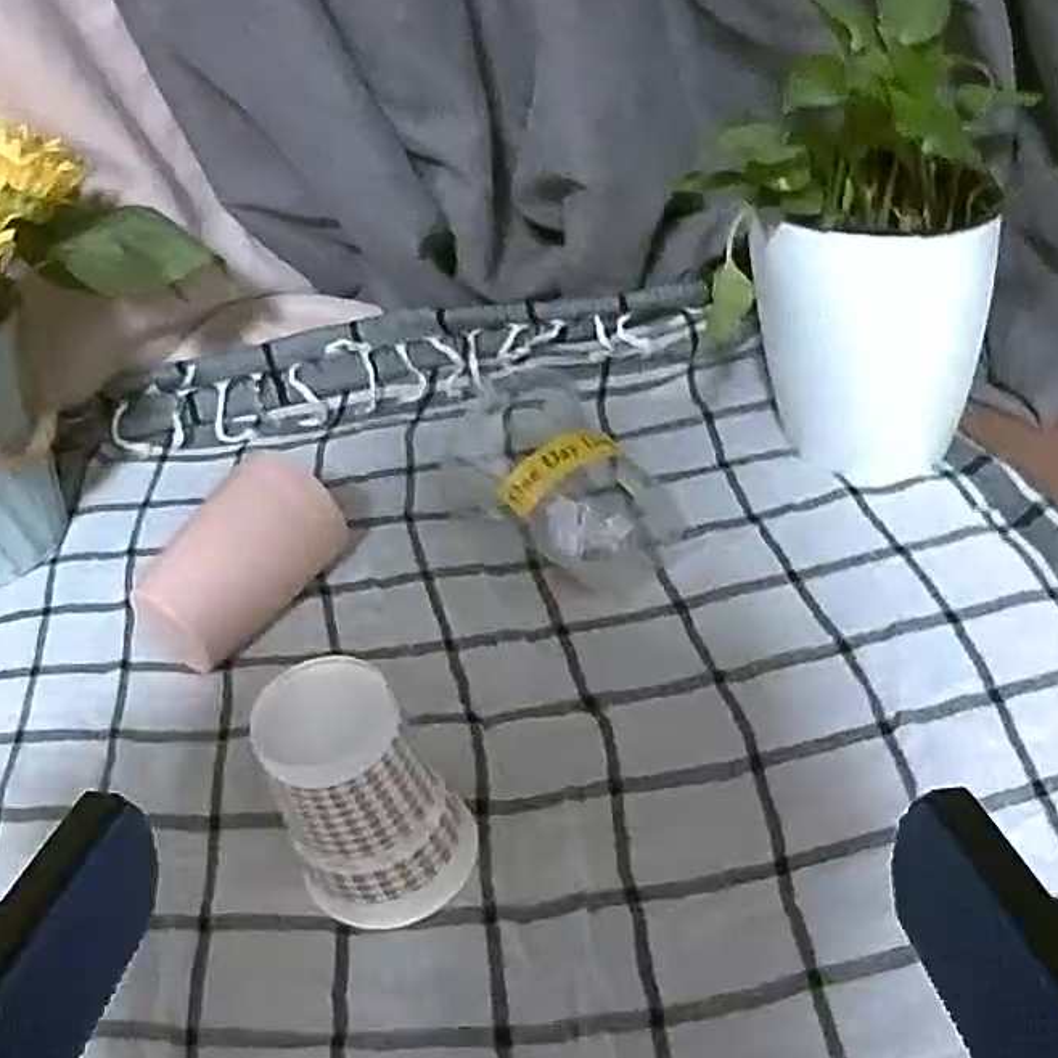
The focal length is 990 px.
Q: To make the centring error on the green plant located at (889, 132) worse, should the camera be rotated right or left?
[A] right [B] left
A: B
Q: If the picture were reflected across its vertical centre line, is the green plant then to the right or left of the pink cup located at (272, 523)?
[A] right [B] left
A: B
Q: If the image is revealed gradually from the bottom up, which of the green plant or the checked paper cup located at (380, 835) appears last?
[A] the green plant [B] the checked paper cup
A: A
